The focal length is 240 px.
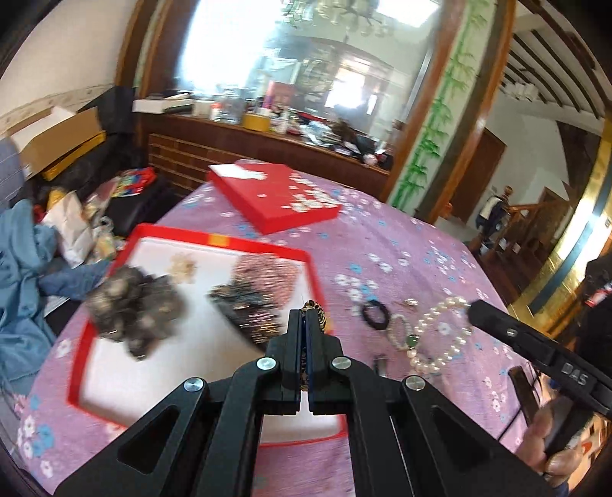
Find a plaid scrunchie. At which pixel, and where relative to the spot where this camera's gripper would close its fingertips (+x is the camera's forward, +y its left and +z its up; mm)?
(268,272), offset (158, 44, 15)

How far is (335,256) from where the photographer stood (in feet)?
1.421

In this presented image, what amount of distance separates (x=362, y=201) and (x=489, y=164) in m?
4.871

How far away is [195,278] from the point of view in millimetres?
277

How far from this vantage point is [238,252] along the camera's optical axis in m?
0.337

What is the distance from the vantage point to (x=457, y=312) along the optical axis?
415mm

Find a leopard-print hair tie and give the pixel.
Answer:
[319,311]

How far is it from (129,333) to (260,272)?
16.7 centimetres

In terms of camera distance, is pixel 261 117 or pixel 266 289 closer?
pixel 266 289

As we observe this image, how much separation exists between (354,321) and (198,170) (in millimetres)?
898

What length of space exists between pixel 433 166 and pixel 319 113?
0.565m

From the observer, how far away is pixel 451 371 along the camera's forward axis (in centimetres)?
28.8

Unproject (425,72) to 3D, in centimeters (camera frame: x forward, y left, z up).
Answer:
(61.4, -47.6, 71.4)

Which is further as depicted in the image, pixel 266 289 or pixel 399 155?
pixel 399 155

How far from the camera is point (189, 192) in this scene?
0.958m

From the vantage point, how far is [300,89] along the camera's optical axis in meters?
0.822

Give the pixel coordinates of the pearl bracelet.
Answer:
[440,333]

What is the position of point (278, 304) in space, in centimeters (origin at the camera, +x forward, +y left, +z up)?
(28.2, 3.1, -6.0)

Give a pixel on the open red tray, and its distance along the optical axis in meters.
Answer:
[153, 233], 0.292 meters

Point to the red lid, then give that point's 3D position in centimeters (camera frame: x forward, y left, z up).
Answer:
(275, 195), at (46.8, 5.7, 12.3)

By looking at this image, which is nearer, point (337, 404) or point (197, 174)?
point (337, 404)

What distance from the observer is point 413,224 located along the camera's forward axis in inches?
28.11
